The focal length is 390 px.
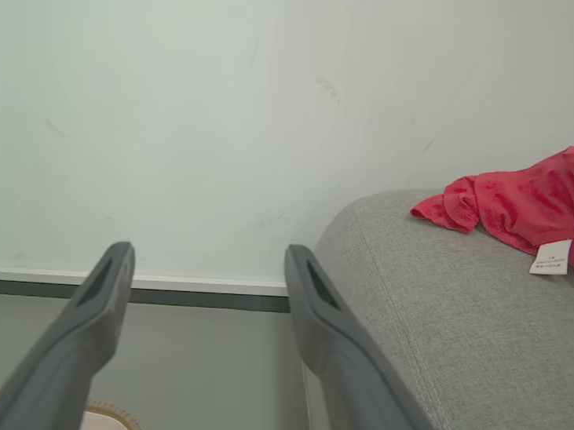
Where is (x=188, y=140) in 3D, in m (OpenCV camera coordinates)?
(-0.155, -0.119, 0.589)

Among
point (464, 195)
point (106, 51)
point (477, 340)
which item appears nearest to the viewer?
point (477, 340)

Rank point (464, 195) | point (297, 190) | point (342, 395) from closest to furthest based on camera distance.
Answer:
point (342, 395) → point (464, 195) → point (297, 190)

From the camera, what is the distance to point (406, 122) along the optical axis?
60.2cm

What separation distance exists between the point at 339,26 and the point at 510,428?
481 millimetres

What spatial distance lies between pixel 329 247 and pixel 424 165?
0.832 ft

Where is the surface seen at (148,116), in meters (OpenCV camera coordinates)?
(-0.212, -0.153, 0.565)

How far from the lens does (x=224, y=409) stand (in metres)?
0.570

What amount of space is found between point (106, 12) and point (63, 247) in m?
0.426

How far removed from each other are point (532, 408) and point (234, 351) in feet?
1.668

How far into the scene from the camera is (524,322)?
293 millimetres

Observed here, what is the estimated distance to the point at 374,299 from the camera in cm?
35.8

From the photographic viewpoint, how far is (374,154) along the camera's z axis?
624 mm

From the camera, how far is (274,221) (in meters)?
0.671

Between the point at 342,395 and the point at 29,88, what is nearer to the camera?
the point at 342,395

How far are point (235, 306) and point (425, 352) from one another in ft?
1.679

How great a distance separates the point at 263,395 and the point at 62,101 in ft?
1.851

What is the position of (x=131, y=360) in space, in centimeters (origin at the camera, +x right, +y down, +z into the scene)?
(-27.0, 25.6, 62.1)

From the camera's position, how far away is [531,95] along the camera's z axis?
23.46 inches

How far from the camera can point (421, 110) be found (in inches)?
23.42

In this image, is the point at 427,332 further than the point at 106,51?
No

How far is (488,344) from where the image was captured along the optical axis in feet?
0.925

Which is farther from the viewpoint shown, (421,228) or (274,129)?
(274,129)
